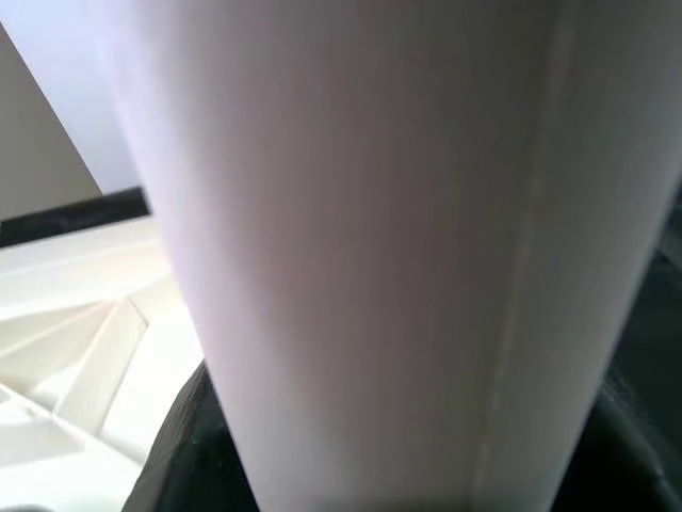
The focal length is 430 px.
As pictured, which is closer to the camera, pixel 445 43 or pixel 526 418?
pixel 445 43

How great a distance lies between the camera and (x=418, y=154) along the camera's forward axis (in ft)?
0.13

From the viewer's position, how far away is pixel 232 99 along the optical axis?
40mm

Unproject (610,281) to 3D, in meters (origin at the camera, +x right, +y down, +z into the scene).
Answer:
(0.032, 0.004, 0.051)

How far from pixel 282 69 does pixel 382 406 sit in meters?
0.04

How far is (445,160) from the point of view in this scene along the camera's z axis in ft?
0.13

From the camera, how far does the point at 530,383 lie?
0.05 m

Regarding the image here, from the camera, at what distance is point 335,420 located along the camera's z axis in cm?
5.6

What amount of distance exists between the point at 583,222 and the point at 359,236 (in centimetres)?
2.4

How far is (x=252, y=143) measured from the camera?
0.137 feet

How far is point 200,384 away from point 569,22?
0.07 meters

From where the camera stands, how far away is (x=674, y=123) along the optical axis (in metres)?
0.04

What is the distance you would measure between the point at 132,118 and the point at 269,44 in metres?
0.02

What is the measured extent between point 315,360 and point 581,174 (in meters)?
0.04

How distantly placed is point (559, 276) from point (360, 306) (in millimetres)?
22

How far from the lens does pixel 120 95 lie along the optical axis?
0.157 feet

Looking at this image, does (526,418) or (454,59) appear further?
(526,418)

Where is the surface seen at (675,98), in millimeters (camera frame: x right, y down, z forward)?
(33, -15, 42)

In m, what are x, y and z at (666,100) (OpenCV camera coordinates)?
(0.032, -0.015, 0.042)

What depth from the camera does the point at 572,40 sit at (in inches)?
1.44
